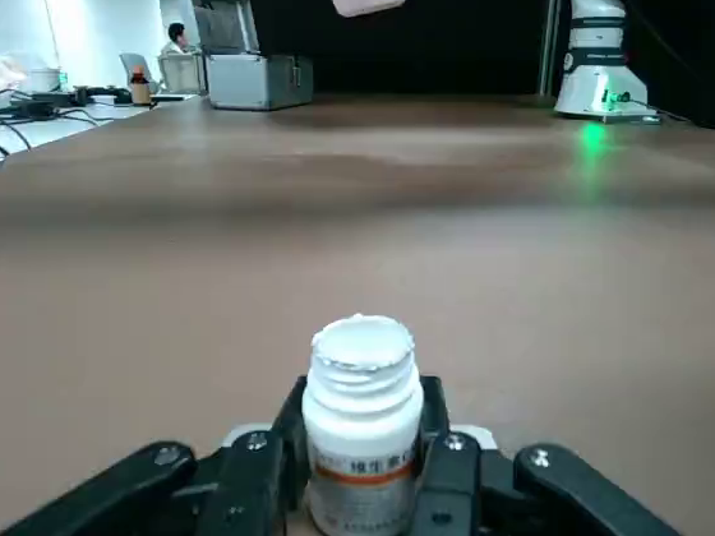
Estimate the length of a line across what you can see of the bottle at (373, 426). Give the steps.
True size ≈ 2.9 cm
Opposite edges: (305, 426), (418, 426)
Apparent size = 418 − 305 = 113 px
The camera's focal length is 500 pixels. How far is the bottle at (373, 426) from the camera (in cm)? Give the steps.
Distance from the camera = focal length × true size ÷ apparent size = 500 × 2.9 ÷ 113 = 12.8 cm
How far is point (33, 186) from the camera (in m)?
0.486
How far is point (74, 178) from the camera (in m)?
0.522
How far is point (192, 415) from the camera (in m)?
0.184
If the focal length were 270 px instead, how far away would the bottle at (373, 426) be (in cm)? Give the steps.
Distance from the camera = focal length × true size ÷ apparent size = 270 × 2.9 ÷ 113 = 6.9 cm
